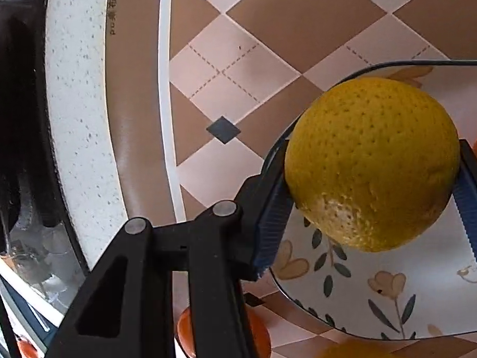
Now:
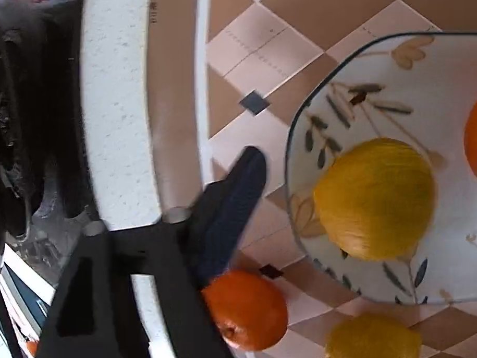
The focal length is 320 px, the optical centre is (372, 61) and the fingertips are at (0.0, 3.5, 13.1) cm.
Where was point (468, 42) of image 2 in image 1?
[473, 71]
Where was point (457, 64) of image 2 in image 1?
[458, 94]
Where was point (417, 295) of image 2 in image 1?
[405, 331]
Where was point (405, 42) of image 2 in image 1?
[399, 71]
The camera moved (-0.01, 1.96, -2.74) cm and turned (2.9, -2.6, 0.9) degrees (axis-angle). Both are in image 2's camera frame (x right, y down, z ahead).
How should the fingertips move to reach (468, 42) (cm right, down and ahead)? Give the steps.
Match in image 1: (473, 71)
Lens distortion: small
Without the rotation = (473, 71) rotated by (-2.9, 2.6, -0.9) degrees = (490, 86)
Disparity in y = 86 - 42 = 44 px
Pixels from centre = 86 - 61 = 25 px
Depth = (focal length * move down - pixels from centre * move ahead) / disparity = (320 * 1.96 - 25 * (-2.74)) / 44 = (627.2 - (-68.5)) / 44 = 695.7 / 44 = 15.8 cm
Right of the camera ~ 4.9 cm
Down from the camera ~ -1.0 cm
Offset = (right, down, depth) - fingertips = (4.9, -1.0, 15.8) - (0.0, 3.5, 13.1) = (4.9, -4.5, 2.7) cm
Would closing now pinch that exact spot? no
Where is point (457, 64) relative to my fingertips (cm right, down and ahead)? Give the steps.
Match in image 1: (458, 94)
Lens distortion: small
Without the rotation = (458, 94) rotated by (-2.9, 2.6, -0.9) degrees = (475, 110)
Disparity in y = 110 - 64 = 46 px
Pixels from centre = 110 - 61 = 49 px
Depth = (focal length * move down - pixels from centre * move ahead) / disparity = (320 * 1.96 - 49 * (-2.74)) / 46 = (627.2 - (-134.26)) / 46 = 761.46 / 46 = 16.6 cm
Right of the camera = (x - centre x) * depth / focal length = (457 - 372) * 16.6 / 320 = 4.4 cm
Down from the camera = (y - centre y) * depth / focal length = (64 - 61) * 16.6 / 320 = 0.2 cm
Offset = (right, down, depth) - fingertips = (4.4, 0.2, 16.6) - (0.0, 3.5, 13.1) = (4.4, -3.3, 3.5) cm
Would closing now pinch that exact spot? no
